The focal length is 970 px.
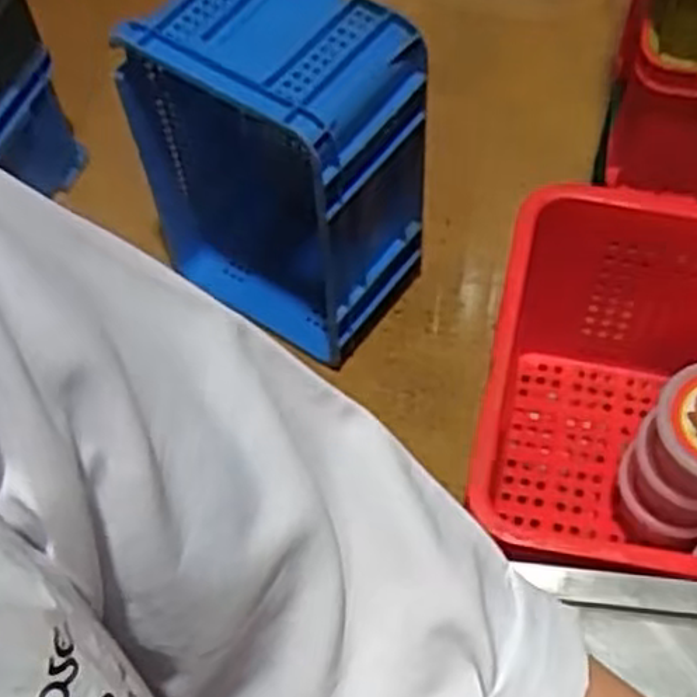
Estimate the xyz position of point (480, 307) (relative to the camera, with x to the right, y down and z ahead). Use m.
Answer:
(0.243, -0.066, 1.801)

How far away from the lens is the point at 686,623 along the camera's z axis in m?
0.623

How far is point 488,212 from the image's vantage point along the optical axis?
1.792 m

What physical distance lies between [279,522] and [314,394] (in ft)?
0.184

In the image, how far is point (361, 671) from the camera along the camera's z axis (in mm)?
383

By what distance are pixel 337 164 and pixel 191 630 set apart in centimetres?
107.7

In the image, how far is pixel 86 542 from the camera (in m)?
0.279

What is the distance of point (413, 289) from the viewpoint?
6.002 feet

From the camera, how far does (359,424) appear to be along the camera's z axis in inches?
15.06

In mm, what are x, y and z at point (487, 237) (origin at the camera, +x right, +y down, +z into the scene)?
(255, -191, 1810)

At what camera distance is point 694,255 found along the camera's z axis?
899mm

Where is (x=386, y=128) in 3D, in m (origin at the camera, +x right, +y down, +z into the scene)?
(0.058, -0.303, 1.461)

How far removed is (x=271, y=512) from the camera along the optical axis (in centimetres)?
33.4

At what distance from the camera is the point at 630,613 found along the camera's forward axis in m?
0.632

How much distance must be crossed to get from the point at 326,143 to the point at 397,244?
0.390 meters
